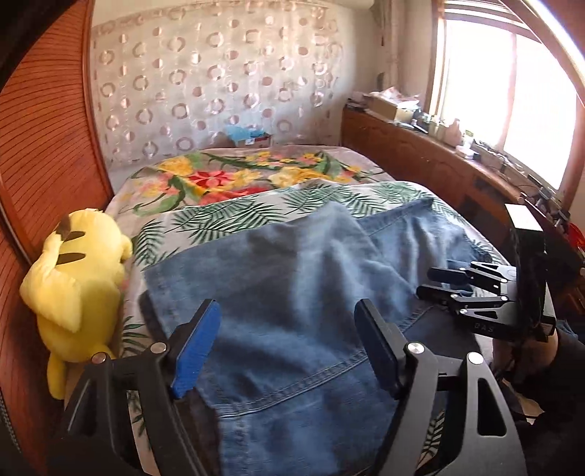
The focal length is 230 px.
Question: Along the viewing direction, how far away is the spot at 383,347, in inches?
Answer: Close to 2.8 in.

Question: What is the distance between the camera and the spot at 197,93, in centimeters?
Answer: The depth is 142.5 cm.

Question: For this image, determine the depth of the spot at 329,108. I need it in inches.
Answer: Estimated at 73.0 in.

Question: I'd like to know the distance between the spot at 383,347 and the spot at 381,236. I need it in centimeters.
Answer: Best guess: 28.7 cm.

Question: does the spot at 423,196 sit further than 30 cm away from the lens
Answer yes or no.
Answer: Yes

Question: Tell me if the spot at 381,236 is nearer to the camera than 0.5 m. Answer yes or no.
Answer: Yes

